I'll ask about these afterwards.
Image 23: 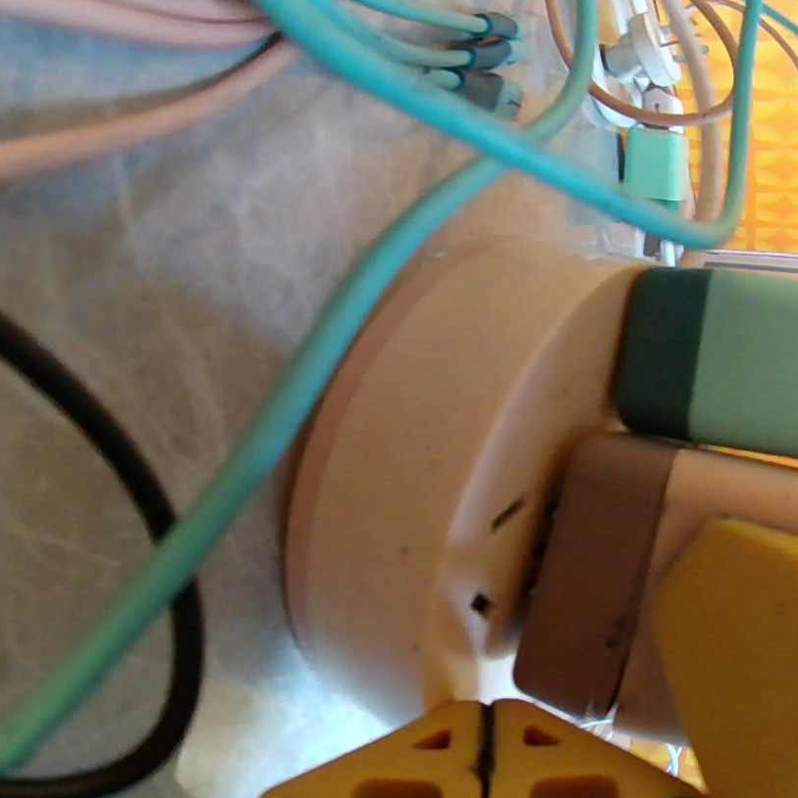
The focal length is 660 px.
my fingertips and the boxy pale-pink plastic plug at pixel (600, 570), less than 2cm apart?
no
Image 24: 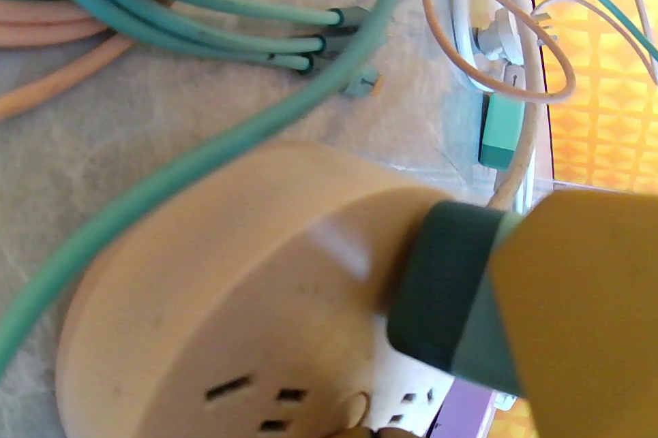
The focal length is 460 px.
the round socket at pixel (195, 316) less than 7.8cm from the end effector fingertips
yes
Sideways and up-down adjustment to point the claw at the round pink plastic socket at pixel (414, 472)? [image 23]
left by 0.0cm, then up by 3.7cm
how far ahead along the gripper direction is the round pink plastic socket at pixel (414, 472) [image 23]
0.6cm
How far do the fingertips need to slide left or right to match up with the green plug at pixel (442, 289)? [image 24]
right by 1.8cm
